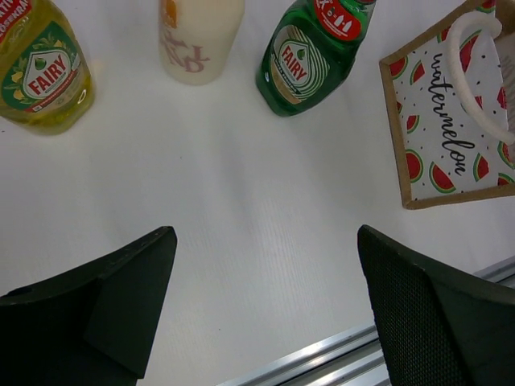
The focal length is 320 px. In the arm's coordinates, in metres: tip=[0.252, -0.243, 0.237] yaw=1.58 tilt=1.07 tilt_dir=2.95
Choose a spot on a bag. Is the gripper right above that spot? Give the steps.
Bag: pixel (446, 92)
Spot straight below the gripper: (202, 240)
Error right in the picture ~ 0.260 m
Error up in the picture ~ 0.168 m
Picture right, in the arm's axes = (cos(yaw), sin(yaw)) = (cos(1.58), sin(1.58)) = (-0.009, 1.000)
Picture up, in the arm's axes = (-sin(yaw), cos(yaw)) = (-1.000, -0.009)
Move = error right * picture right + error up * picture up = 0.260 * (-0.009, 1.000) + 0.168 * (-1.000, -0.009) = (-0.170, 0.258) m
Goal = tip + move = (0.252, -0.243) + (-0.170, 0.258) = (0.082, 0.015) m
Length of the move = sqrt((-0.170)**2 + 0.258**2) = 0.309 m
Lined up (within 0.02 m)? 0.309 >= 0.02, so no
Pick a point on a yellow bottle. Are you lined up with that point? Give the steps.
Yellow bottle: pixel (47, 92)
Spot straight below the gripper: (202, 240)
Error right in the picture ~ -0.142 m
Error up in the picture ~ 0.120 m
Picture right, in the arm's axes = (cos(yaw), sin(yaw)) = (cos(1.58), sin(1.58)) = (-0.009, 1.000)
Picture up, in the arm's axes = (-sin(yaw), cos(yaw)) = (-1.000, -0.009)
Move = error right * picture right + error up * picture up = -0.142 * (-0.009, 1.000) + 0.120 * (-1.000, -0.009) = (-0.119, -0.143) m
Goal = tip + move = (0.252, -0.243) + (-0.119, -0.143) = (0.133, -0.386) m
Length of the move = sqrt((-0.119)**2 + (-0.143)**2) = 0.186 m
Lined up (within 0.02 m)? 0.186 >= 0.02, so no
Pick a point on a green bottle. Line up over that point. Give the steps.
Green bottle: pixel (319, 35)
Spot straight below the gripper: (202, 240)
Error right in the picture ~ 0.076 m
Error up in the picture ~ 0.171 m
Picture right, in the arm's axes = (cos(yaw), sin(yaw)) = (cos(1.58), sin(1.58)) = (-0.009, 1.000)
Picture up, in the arm's axes = (-sin(yaw), cos(yaw)) = (-1.000, -0.009)
Move = error right * picture right + error up * picture up = 0.076 * (-0.009, 1.000) + 0.171 * (-1.000, -0.009) = (-0.172, 0.074) m
Goal = tip + move = (0.252, -0.243) + (-0.172, 0.074) = (0.080, -0.169) m
Length of the move = sqrt((-0.172)**2 + 0.074**2) = 0.187 m
Already lined up (within 0.02 m)? 0.187 >= 0.02, so no
